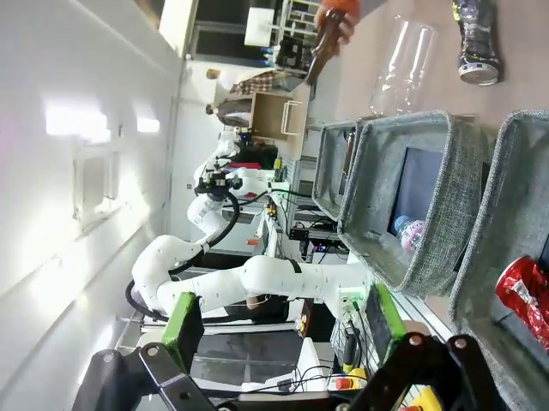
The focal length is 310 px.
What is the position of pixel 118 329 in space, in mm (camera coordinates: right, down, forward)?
(-1868, 1404, 3225)

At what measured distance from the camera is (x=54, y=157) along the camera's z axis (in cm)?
193.2

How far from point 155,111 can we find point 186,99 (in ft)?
2.411

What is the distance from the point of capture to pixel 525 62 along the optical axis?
0.250 metres

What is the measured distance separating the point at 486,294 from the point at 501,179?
0.433 feet

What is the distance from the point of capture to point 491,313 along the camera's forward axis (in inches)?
10.89

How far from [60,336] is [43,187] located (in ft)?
4.047

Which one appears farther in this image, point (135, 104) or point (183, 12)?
point (183, 12)

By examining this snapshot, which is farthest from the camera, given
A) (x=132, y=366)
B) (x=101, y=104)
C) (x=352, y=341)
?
(x=101, y=104)

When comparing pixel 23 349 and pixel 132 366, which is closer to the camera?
pixel 132 366

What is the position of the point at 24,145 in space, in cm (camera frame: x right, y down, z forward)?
(-165.6, -44.3, 155.0)

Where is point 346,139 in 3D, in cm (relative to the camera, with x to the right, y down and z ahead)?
(20.0, -20.4, 84.9)

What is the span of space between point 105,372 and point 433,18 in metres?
0.634

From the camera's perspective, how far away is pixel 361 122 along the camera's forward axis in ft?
1.987

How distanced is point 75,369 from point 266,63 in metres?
4.748

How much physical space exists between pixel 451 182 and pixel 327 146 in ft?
1.992

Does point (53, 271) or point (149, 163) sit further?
point (149, 163)

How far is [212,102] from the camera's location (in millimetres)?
4663

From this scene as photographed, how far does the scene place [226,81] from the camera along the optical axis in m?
4.579

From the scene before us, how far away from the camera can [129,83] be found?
308.7cm

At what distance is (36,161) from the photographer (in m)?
1.713

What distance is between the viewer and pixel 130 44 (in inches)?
113.75

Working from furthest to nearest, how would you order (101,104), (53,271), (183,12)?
1. (183,12)
2. (101,104)
3. (53,271)
